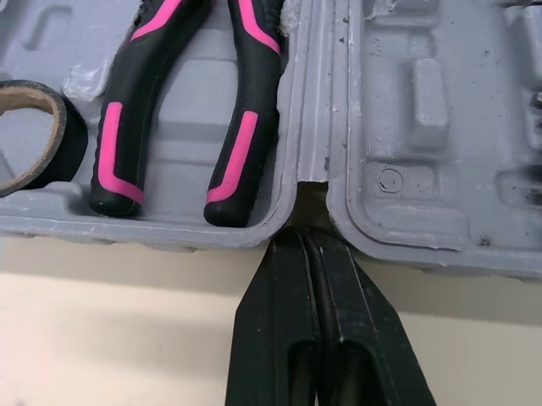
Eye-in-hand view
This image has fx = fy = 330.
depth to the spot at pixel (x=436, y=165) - 9.6 cm
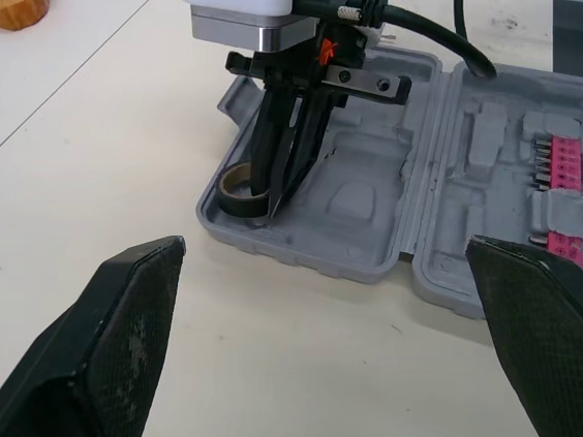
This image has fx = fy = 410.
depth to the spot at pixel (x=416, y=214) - 22.9 cm
